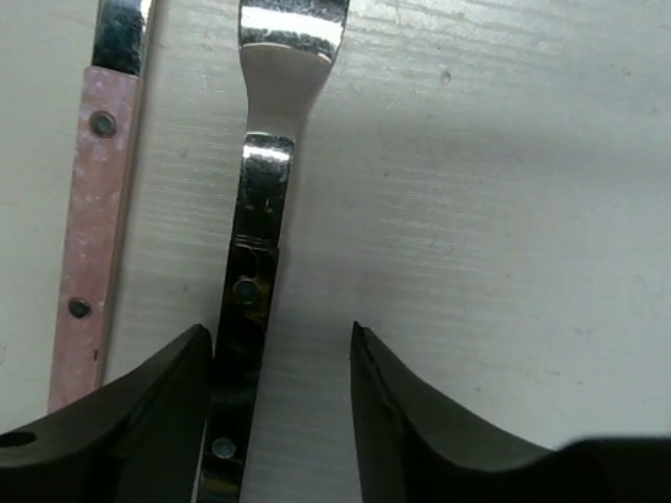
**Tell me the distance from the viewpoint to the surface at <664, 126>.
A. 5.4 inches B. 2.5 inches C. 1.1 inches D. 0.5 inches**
A

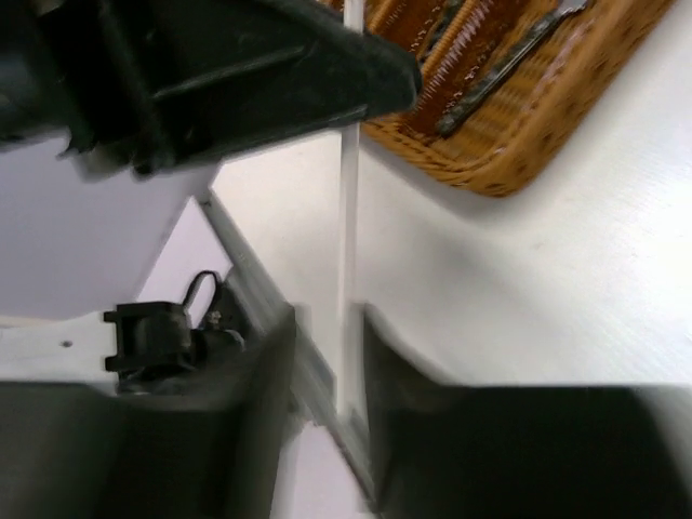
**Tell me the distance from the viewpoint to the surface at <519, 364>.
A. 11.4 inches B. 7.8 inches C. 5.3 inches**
A

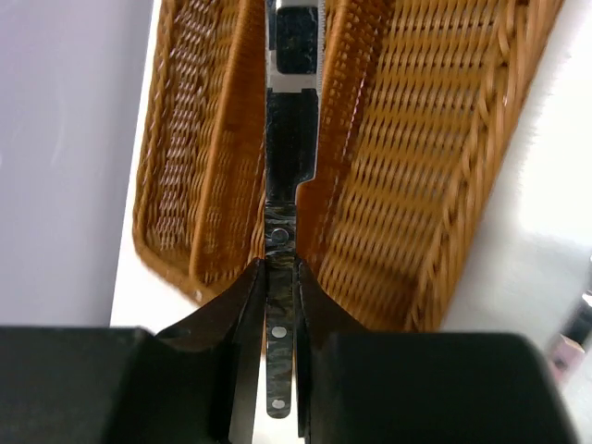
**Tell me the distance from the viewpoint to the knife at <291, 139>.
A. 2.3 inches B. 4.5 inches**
B

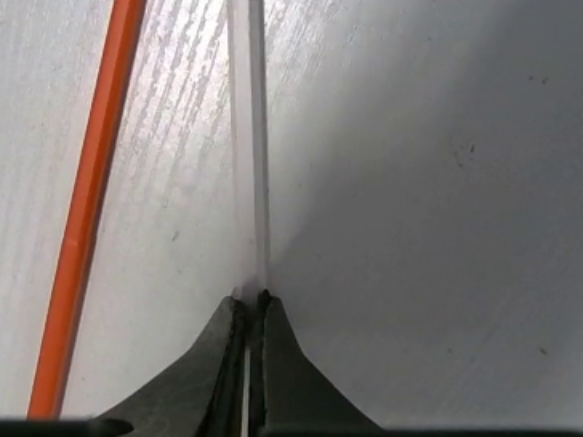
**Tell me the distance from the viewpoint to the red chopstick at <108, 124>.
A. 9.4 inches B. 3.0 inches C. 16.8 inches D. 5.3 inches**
D

